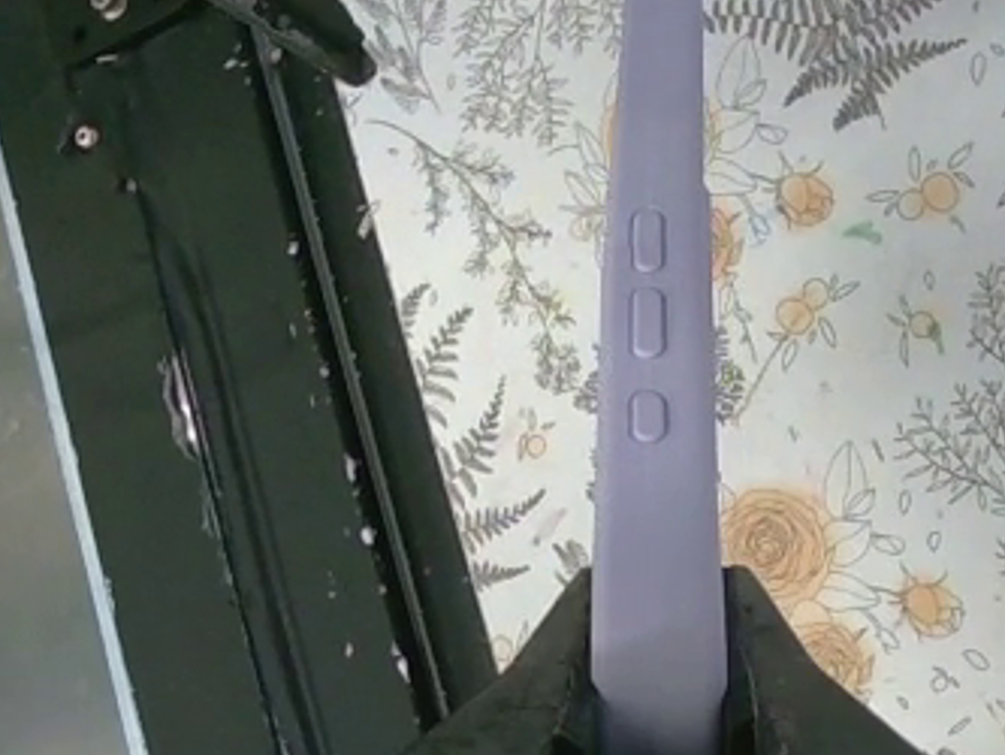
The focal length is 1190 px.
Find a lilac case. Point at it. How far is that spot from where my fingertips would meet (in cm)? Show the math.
Where the fingertips would meet: at (658, 602), depth ≈ 14.9 cm
Lilac case: at (656, 481), depth ≈ 11.6 cm
Forward = object depth - fingertip depth = 11.6 - 14.9 = -3.3 cm
Right of the fingertips ≈ 0.0 cm
Down from the fingertips ≈ -1.6 cm
Straight-line distance = √(forward² + right² + down²) = √((-3.3)² + 0.0² + (-1.6)²) = 3.7 cm
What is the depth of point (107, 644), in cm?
47.0
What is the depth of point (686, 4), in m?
0.175
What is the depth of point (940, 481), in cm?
38.0
